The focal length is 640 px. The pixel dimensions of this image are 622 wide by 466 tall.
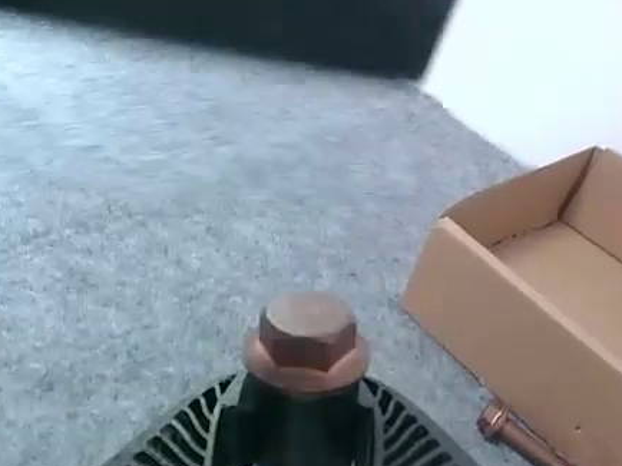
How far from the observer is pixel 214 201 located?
411 millimetres

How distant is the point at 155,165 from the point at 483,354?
0.237m

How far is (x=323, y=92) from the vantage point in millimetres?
553

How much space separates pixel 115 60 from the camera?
511mm

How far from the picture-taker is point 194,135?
46.1cm

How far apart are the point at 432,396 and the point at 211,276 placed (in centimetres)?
13.7

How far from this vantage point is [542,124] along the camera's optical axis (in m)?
0.528

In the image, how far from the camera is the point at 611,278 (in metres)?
0.442

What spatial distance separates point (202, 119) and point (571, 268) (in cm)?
28.2

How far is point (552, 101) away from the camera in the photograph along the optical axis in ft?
1.692

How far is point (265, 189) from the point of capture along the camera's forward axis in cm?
43.2

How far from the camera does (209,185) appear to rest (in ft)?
1.387

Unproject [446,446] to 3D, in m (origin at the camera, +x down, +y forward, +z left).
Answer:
(0.034, 0.100, -0.022)

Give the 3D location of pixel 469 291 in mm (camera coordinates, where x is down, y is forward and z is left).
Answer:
(31, 334, -83)

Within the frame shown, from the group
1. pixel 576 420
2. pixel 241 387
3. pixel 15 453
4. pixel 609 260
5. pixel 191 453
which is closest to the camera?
pixel 191 453

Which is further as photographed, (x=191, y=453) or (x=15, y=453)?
(x=15, y=453)

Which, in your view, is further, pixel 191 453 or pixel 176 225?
pixel 176 225

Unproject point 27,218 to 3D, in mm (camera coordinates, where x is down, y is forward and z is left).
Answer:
(-8, 366, 155)

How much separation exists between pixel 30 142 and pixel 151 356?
18.1 centimetres

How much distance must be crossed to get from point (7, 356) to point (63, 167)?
143mm

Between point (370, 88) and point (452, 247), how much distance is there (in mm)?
280

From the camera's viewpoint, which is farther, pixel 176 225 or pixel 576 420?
pixel 176 225

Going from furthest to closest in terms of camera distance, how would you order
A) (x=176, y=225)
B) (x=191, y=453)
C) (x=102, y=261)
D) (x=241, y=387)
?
(x=176, y=225) > (x=102, y=261) > (x=241, y=387) > (x=191, y=453)
